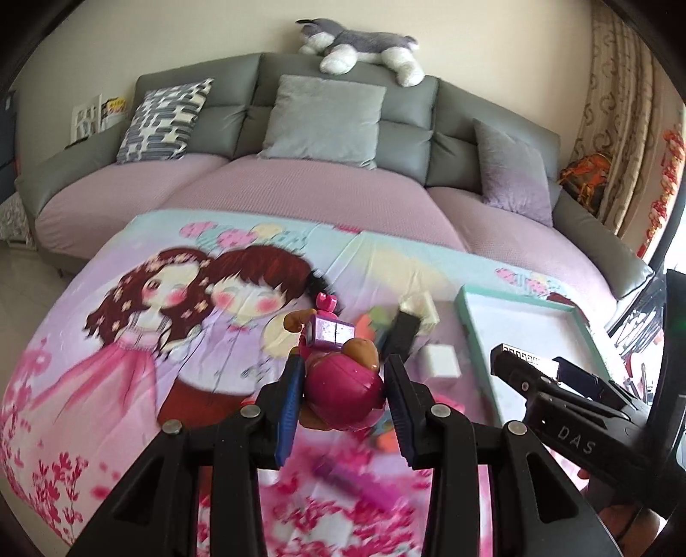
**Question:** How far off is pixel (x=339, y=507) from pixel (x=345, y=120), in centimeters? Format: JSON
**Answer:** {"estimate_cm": 96.4}

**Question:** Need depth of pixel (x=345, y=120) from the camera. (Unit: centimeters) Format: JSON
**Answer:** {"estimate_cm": 75.2}

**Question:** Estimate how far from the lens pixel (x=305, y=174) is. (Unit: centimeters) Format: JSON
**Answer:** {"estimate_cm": 67.8}

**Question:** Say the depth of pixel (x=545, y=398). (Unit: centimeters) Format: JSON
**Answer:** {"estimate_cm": 8.8}

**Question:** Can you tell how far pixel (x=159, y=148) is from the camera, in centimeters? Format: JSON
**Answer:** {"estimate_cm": 70.6}

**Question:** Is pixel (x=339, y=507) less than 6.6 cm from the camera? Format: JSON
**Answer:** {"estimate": false}

